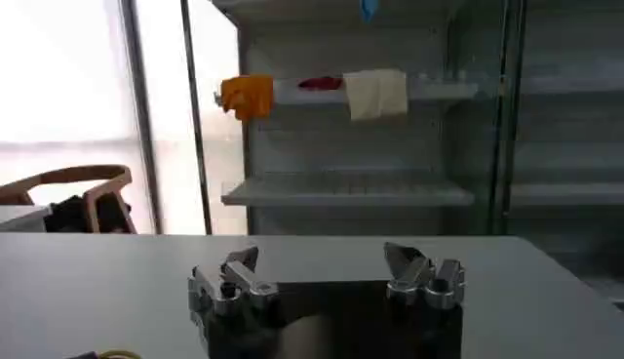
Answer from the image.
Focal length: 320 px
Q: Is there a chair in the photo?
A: Yes, on the left.
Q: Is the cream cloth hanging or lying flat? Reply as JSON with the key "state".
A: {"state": "hanging"}
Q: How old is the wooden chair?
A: Can't tell from the photo.
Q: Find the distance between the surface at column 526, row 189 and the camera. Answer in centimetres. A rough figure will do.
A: About 113 cm from the camera.
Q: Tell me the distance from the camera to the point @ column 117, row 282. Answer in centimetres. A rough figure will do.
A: 49 cm or so.
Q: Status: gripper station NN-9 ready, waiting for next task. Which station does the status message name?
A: NN-9
